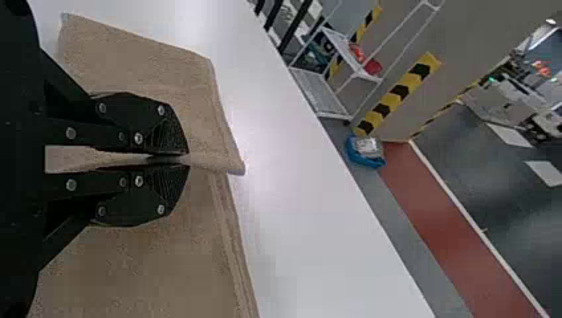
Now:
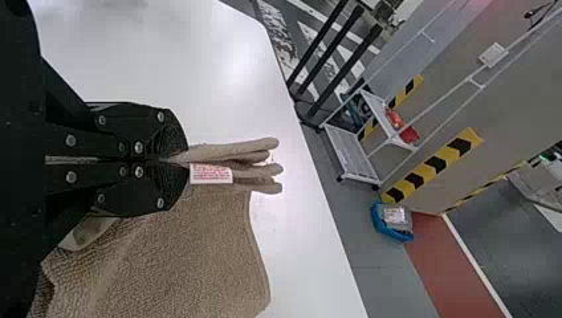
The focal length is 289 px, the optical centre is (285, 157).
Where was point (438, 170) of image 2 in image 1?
[402, 97]
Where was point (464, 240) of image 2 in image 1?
[429, 161]
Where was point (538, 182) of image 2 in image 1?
[490, 102]
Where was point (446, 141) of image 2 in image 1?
[407, 67]
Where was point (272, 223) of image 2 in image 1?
[269, 127]
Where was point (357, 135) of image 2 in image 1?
[323, 75]
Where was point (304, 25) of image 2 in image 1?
out of view
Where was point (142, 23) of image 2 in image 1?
out of view
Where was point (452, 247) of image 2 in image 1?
[420, 168]
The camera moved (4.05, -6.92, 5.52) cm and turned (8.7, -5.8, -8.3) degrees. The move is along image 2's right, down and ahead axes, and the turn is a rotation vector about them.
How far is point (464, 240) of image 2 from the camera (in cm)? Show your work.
Match in image 1: (429, 161)
Lens distortion: small
With the camera's turn undone = (429, 161) rotated by (-8.7, 5.8, 8.3) degrees = (465, 232)
Shift in y = 232 - 240 = -8 px, too small to triangulate
Depth: about 262.6 cm
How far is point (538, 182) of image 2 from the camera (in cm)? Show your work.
Match in image 1: (490, 102)
Lens distortion: small
With the camera's turn undone = (490, 102) rotated by (-8.7, 5.8, 8.3) degrees = (538, 178)
Shift in y = 178 - 182 = -4 px, too small to triangulate
Depth: about 535.3 cm
